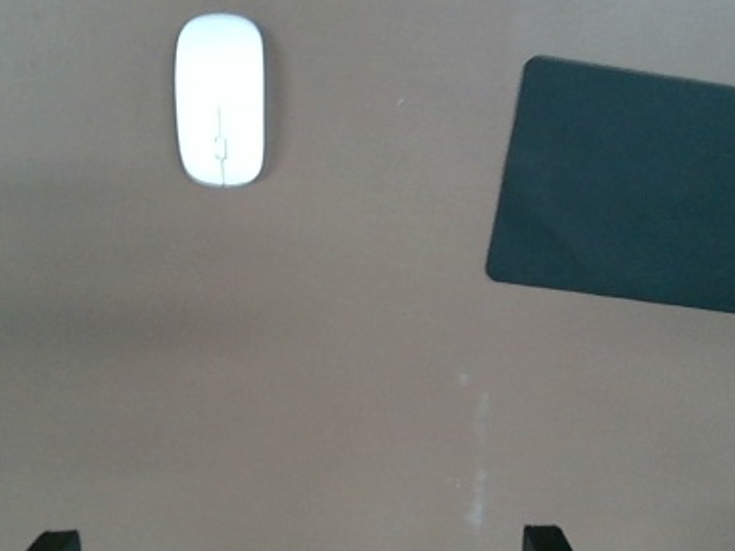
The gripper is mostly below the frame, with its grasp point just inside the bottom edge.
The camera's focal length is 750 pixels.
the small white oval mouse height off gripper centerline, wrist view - 160mm up.
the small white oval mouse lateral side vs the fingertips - Left.
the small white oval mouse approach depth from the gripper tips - 348mm.
